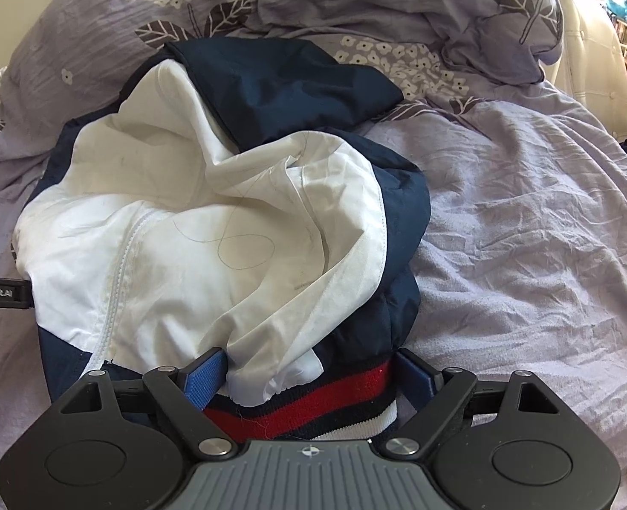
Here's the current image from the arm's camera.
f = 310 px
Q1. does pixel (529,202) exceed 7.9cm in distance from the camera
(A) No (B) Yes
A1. B

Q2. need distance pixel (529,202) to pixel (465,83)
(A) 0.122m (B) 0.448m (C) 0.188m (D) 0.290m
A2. D

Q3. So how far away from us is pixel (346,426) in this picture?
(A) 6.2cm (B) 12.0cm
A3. B

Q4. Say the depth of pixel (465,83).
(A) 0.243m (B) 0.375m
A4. B

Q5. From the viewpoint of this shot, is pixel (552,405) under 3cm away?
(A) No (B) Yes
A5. A

